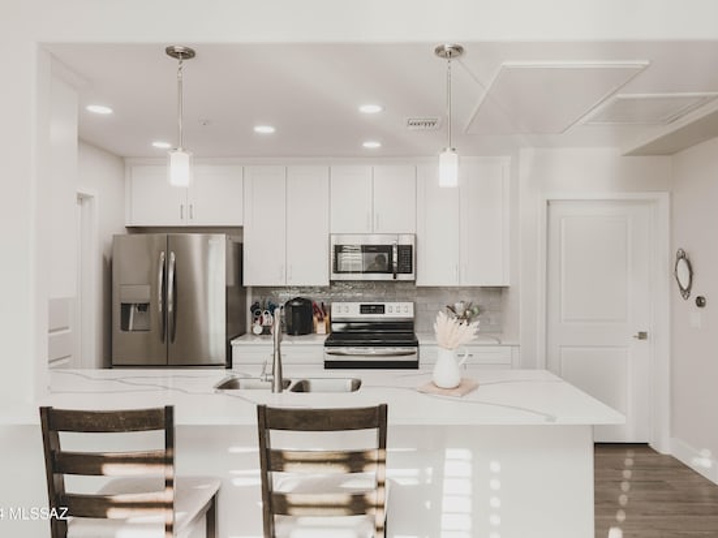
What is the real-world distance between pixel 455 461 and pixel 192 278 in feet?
8.80

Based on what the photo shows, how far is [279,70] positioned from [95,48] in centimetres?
77

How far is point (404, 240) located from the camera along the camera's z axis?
14.8 feet

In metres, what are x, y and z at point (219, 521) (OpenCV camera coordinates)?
(-0.57, 1.03, 2.23)

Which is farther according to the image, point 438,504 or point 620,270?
point 620,270

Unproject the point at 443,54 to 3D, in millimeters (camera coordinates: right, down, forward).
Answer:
(362, -918, 2301)

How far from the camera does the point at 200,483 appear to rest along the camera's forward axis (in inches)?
82.7

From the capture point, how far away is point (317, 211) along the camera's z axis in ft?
15.1

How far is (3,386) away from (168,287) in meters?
1.89

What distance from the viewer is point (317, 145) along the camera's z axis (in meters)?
4.17

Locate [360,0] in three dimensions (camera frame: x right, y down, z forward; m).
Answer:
(0.01, -1.10, 2.22)

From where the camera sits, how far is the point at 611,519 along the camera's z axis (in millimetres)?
3084

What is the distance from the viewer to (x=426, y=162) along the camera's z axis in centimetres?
457

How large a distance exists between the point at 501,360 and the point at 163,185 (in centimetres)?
315

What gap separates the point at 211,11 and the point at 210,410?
1.61 metres

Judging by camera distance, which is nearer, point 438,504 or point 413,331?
point 438,504

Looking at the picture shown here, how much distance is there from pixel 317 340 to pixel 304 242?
2.76ft

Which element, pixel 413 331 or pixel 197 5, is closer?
pixel 197 5

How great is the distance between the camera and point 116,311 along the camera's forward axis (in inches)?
166

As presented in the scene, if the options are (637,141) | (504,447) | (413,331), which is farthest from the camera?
(413,331)

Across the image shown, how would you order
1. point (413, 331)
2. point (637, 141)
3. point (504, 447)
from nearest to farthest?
1. point (504, 447)
2. point (637, 141)
3. point (413, 331)

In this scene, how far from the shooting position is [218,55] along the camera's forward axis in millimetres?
2369

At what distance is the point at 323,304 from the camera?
4.87 metres
